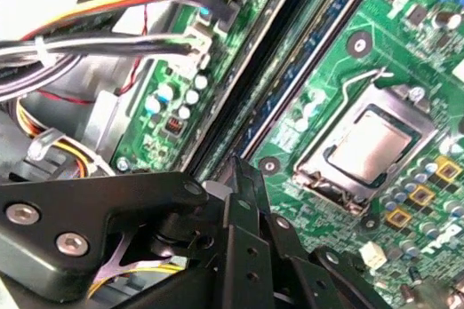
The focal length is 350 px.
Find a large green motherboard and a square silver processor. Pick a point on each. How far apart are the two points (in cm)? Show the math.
Large green motherboard: pixel (378, 161), depth ~ 18.9 cm
Square silver processor: pixel (362, 147), depth ~ 18.6 cm
Difference in the image plane ~ 1.2 cm
Depth difference = 18.9 - 18.6 = 0.3 cm
Distance = sqrt(difference in the image plane**2 + depth difference**2) = sqrt(1.2**2 + 0.3**2) = 1.2 cm
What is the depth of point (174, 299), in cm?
7.8
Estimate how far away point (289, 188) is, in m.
0.21
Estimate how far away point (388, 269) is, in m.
0.24
